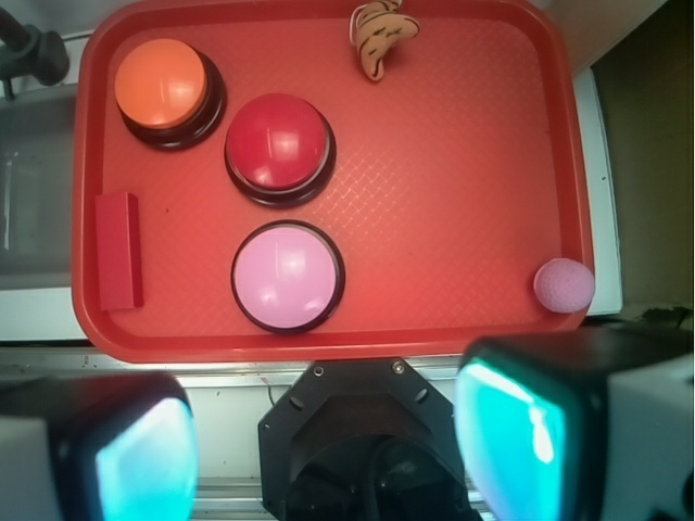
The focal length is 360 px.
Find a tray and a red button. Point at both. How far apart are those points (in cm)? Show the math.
Tray: pixel (454, 194), depth ≈ 28.5 cm
Red button: pixel (276, 136), depth ≈ 24.6 cm
Difference in the image plane ≈ 14.1 cm
Depth difference = 28.5 - 24.6 = 3.9 cm
Straight-line distance = √(difference in the image plane² + depth difference²) = √(14.1² + 3.9²) = 14.6 cm
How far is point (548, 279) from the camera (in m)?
0.264
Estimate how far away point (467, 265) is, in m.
0.282
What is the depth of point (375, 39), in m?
0.257
